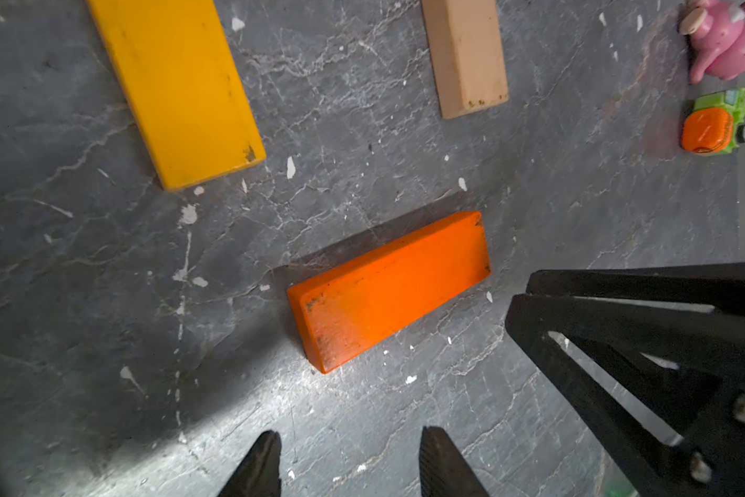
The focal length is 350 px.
Measured side to side, is the skewed orange block at (354,304) larger than 65 mm? Answer yes or no. No.
depth of the skewed orange block at (354,304)
In millimetres, please. A rough figure will do. Reply in plain English. Looking through the camera, the skewed orange block at (354,304) is about 122 mm away.
